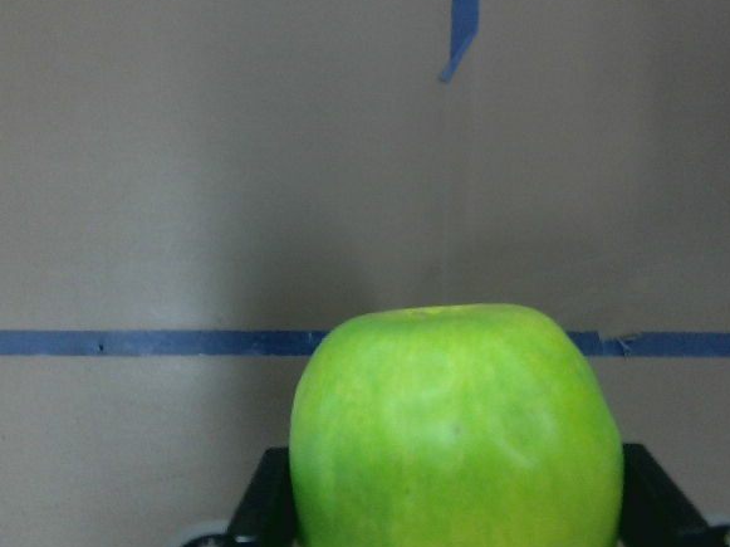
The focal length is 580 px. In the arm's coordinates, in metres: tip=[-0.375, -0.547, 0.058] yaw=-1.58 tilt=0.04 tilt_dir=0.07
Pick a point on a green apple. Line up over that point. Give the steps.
Green apple: at (454, 429)
Spot straight below the gripper: (450, 464)
Offset right in the image ≈ -0.001 m
Offset up in the image ≈ 0.023 m
Image right, in the arm's axes = (cos(yaw), sin(yaw)) = (cos(-1.58), sin(-1.58)) = (-0.009, -1.000)
Image up, in the arm's axes = (-sin(yaw), cos(yaw)) = (1.000, -0.009)
Move = offset right × image right + offset up × image up = -0.001 × (-0.009, -1.000) + 0.023 × (1.000, -0.009) = (0.023, 0.001) m
Goal = tip + move = (-0.375, -0.547) + (0.023, 0.001) = (-0.352, -0.546) m
Length of the move = √(0.023² + 0.001²) = 0.023 m
Lined up already (within 0.02 m)? 0.023 ≥ 0.02, so no
